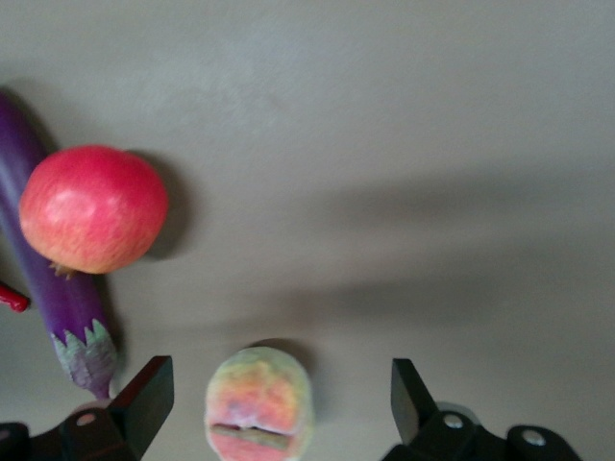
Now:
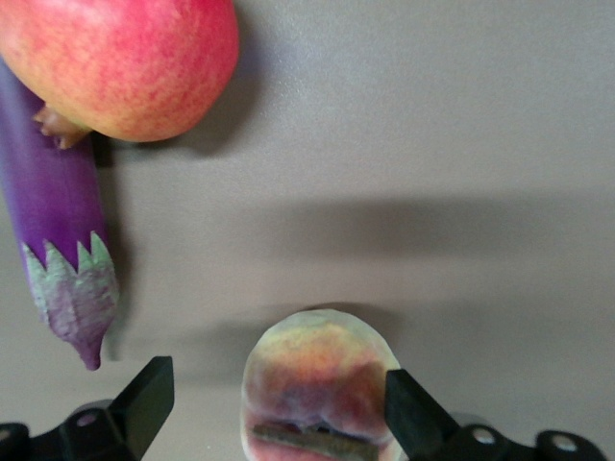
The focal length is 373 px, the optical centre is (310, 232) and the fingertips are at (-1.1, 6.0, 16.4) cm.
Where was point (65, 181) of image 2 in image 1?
[73, 291]
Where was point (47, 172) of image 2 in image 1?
[61, 288]
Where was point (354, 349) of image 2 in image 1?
[271, 378]
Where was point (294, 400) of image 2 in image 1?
[235, 410]
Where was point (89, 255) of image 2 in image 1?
[93, 334]
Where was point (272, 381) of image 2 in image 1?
[221, 399]
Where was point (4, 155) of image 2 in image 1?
[34, 281]
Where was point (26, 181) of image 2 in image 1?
[49, 296]
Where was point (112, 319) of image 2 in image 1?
[114, 370]
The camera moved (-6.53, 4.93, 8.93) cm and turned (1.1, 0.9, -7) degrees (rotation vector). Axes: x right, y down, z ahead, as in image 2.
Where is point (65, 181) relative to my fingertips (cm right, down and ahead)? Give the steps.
In image 1: (73, 291)
Lens distortion: small
Corrected for the turn = (73, 291) rotated by (-1.1, -0.9, 7) degrees = (58, 269)
Parallax in y = 269 - 181 = 88 px
Pixels from centre = 269 - 232 = 37 px
Depth = (focal length * move down - pixels from centre * move ahead) / parallax = (373 * 4.93 - 37 * 8.93) / 88 = (1838.89 - 330.41) / 88 = 1508.48 / 88 = 17.1 cm
Right of the camera = (x - centre x) * depth / focal length = (65 - 310) * 17.1 / 373 = -11.2 cm
Down from the camera = (y - centre y) * depth / focal length = (181 - 232) * 17.1 / 373 = -2.3 cm
From the fingertips = (right, down, depth) - fingertips = (-11.2, -2.3, 17.1) - (-1.1, 6.0, 16.4) = (-10.1, -8.3, 0.7) cm
Between the fingers? no
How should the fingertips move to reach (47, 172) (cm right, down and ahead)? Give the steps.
In image 1: (61, 288)
Lens distortion: small
Corrected for the turn = (61, 288) rotated by (-1.1, -0.9, 7) degrees = (46, 264)
Parallax in y = 264 - 172 = 92 px
Pixels from centre = 264 - 232 = 32 px
Depth = (focal length * move down - pixels from centre * move ahead) / parallax = (373 * 4.93 - 32 * 8.93) / 92 = (1838.89 - 285.76) / 92 = 1553.13 / 92 = 16.9 cm
Right of the camera: about -12.1 cm
Down from the camera: about -2.7 cm
From the fingertips = (right, down, depth) - fingertips = (-12.1, -2.7, 16.9) - (-1.1, 6.0, 16.4) = (-11.0, -8.7, 0.5) cm
Between the fingers? no
